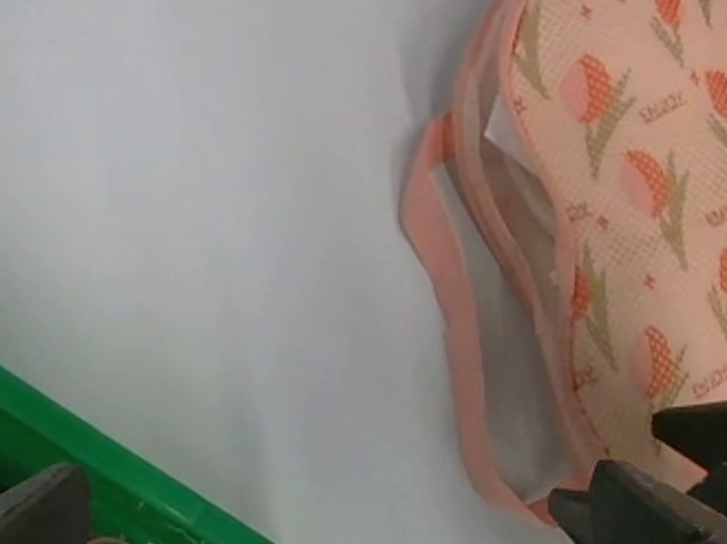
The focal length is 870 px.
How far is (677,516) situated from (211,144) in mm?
295

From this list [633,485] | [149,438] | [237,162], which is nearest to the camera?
[633,485]

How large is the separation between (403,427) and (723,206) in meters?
0.169

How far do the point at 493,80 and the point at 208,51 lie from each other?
0.125 metres

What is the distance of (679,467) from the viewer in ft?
1.154

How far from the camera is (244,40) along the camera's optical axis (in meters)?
0.395

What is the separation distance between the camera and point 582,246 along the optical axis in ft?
1.187

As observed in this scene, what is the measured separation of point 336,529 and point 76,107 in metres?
0.202

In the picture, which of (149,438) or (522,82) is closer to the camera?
(149,438)

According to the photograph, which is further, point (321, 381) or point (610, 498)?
point (321, 381)

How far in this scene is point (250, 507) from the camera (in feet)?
1.077

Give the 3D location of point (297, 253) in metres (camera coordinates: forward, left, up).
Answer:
(0.370, 0.029, 0.007)

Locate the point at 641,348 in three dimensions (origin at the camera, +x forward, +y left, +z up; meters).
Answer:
(0.356, -0.115, -0.032)

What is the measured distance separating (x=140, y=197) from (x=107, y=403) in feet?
0.283

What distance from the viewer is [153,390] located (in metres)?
0.331

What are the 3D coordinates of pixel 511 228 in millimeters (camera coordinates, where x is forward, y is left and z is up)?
(381, -64, 18)

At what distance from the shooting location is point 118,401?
0.326 metres

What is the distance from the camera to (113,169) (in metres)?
0.356

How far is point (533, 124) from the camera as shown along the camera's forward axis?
1.242ft

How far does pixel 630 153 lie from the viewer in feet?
1.227

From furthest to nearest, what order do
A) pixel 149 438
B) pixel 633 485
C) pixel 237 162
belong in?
pixel 237 162, pixel 149 438, pixel 633 485

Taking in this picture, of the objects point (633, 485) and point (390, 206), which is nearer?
point (633, 485)

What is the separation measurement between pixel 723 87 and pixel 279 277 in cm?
21.5
